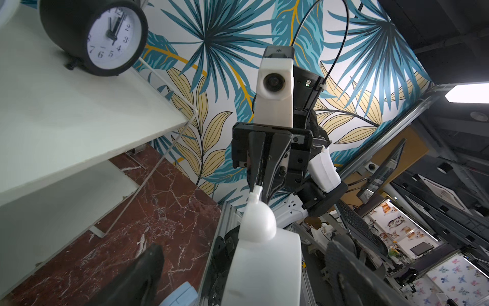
**Question:** Does a tool sliding straight from the held clock located at (265, 265) to the black clock located at (103, 34) move toward the image's left edge?
**Answer:** Yes.

**Question:** Suppose the robot spins its wrist half a turn around the camera's viewing axis. Would the held clock located at (265, 265) then appear left or right of the black clock located at (103, 34)?
**Answer:** Left.

**Question:** A robot must accept the correct claim about distance to the camera. Which does it accept: the black clock located at (103, 34) is nearer or the held clock located at (265, 265) is nearer?
**Answer:** The held clock is nearer.

